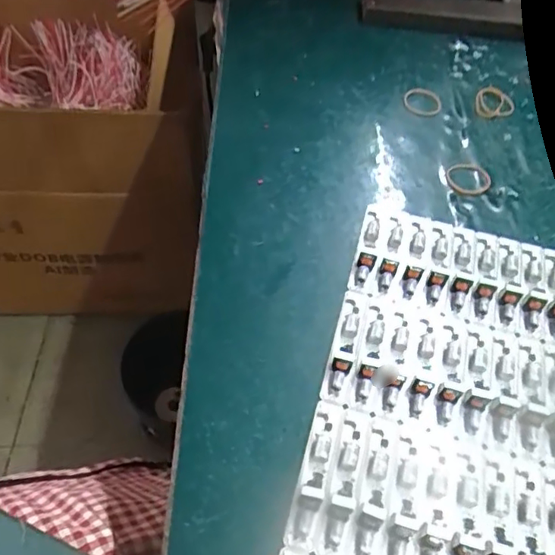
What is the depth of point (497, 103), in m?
0.458
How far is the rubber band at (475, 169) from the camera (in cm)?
41.2
